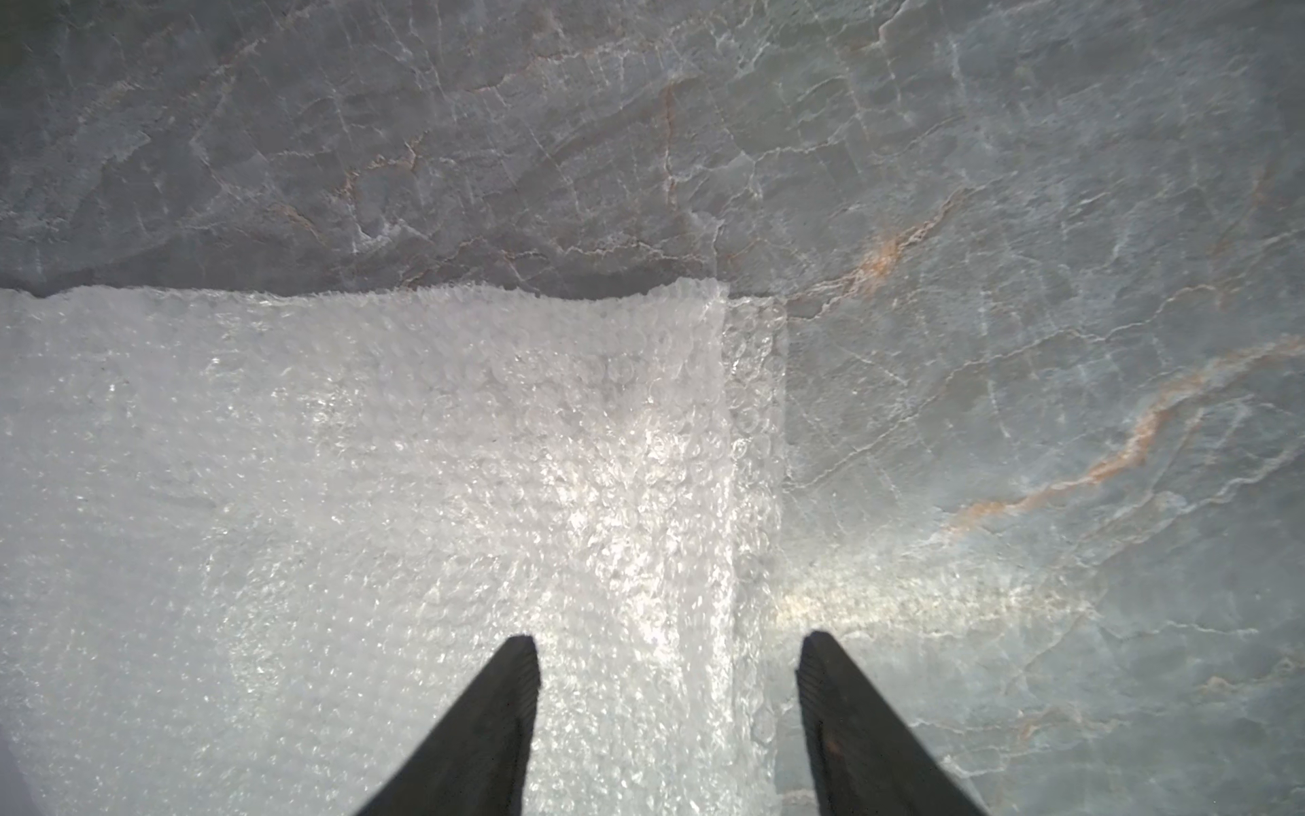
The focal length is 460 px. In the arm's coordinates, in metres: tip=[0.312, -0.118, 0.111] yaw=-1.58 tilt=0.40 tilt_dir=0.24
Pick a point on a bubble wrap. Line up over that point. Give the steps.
Bubble wrap: pixel (315, 491)
Going straight down, the gripper lands at: (680, 509)
Offset right in the picture ~ -0.154 m
Offset up in the picture ~ 0.008 m
Picture right, in the arm's axes = (cos(yaw), sin(yaw)) = (cos(-1.58), sin(-1.58)) = (-0.009, -1.000)
Picture up, in the arm's axes = (-sin(yaw), cos(yaw)) = (1.000, -0.009)
Move = offset right * picture right + offset up * picture up = -0.154 * (-0.009, -1.000) + 0.008 * (1.000, -0.009) = (0.009, 0.154) m
Target = tip + move = (0.312, -0.118) + (0.009, 0.154) = (0.321, 0.036) m
Length of the move = sqrt(0.009**2 + 0.154**2) = 0.154 m
Lined up before moving (within 0.02 m)? 0.154 >= 0.02, so no
